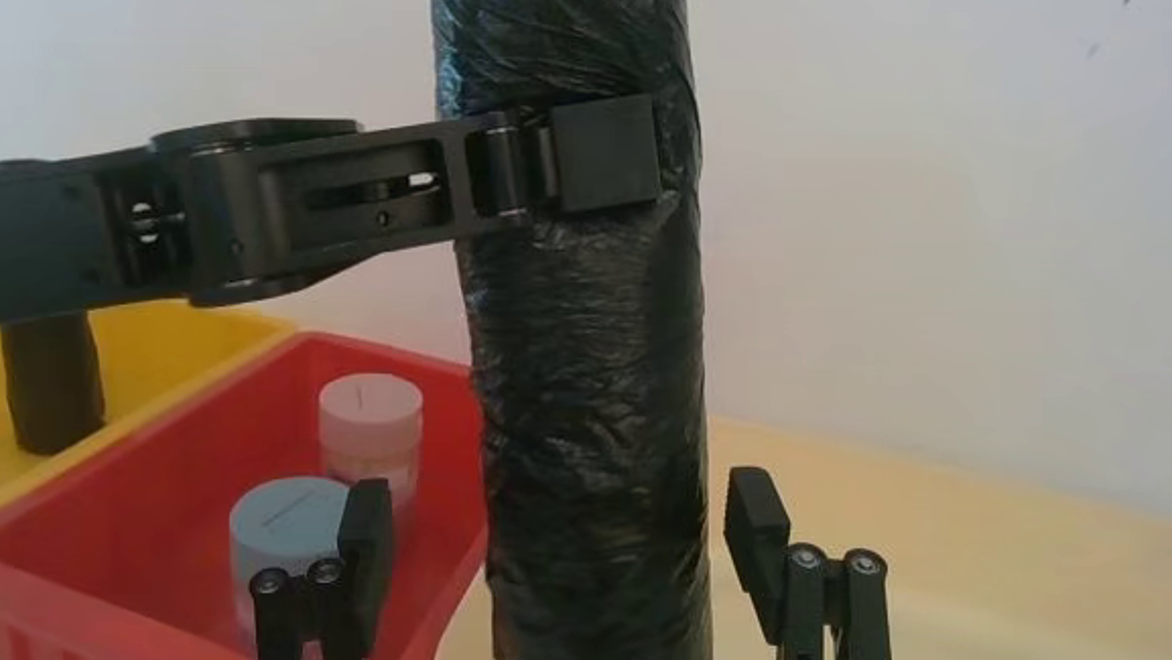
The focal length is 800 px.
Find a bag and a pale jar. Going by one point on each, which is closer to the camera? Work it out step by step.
Bag: pixel (581, 358), depth: about 13.2 cm
Pale jar: pixel (370, 417), depth: about 36.4 cm
Comparison: 13.2 < 36.4
Answer: bag
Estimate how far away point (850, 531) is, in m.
0.405
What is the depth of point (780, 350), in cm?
45.1
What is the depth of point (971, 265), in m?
0.401
